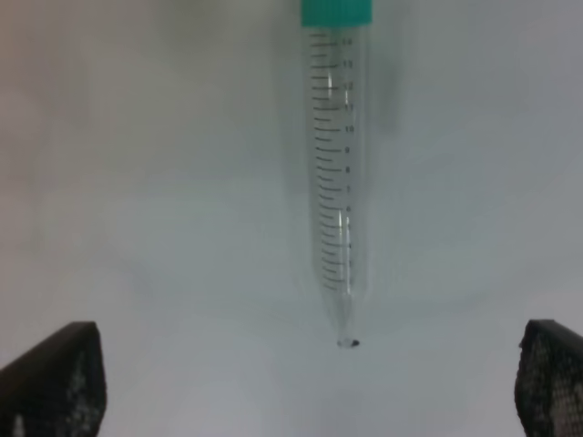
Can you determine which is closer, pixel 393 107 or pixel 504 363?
pixel 393 107

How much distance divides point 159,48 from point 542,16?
0.397ft

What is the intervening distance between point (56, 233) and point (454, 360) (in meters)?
0.150

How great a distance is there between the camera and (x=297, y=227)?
19.4cm

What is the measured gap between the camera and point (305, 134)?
0.185 m

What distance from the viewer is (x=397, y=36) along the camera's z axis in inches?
6.98

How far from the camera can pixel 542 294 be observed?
7.87 inches

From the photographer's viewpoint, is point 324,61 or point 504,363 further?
point 504,363

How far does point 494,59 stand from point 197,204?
108 mm

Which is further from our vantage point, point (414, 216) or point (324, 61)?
point (414, 216)

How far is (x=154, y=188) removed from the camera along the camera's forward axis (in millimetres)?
191

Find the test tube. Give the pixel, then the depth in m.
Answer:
(340, 183), 0.189 m

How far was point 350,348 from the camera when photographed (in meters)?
0.206

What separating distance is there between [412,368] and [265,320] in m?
0.058

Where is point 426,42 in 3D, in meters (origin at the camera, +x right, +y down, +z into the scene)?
(0.042, -0.056, 0.178)

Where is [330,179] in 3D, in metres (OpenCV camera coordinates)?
(0.012, -0.014, 0.189)

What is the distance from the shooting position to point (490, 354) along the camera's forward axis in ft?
0.678

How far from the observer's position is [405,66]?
180 millimetres
